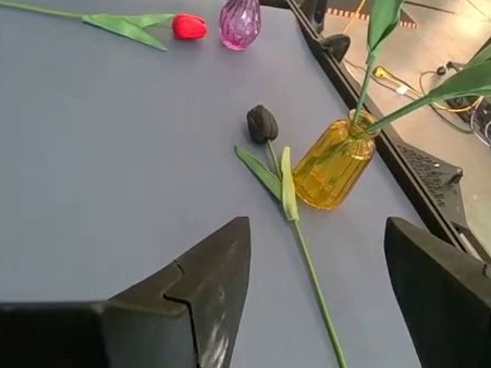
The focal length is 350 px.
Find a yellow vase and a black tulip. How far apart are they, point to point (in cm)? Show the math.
Yellow vase: at (331, 166), depth ≈ 36.8 cm
Black tulip: at (261, 123), depth ≈ 41.0 cm
Offset across the image ≈ 9.1 cm
Depth offset = 41.0 − 36.8 = 4.2 cm
Distance = √(offset across the image² + depth offset²) = √(9.1² + 4.2²) = 10.0 cm
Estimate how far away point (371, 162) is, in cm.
48.5
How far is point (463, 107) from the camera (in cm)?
280.7
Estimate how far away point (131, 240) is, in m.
0.296
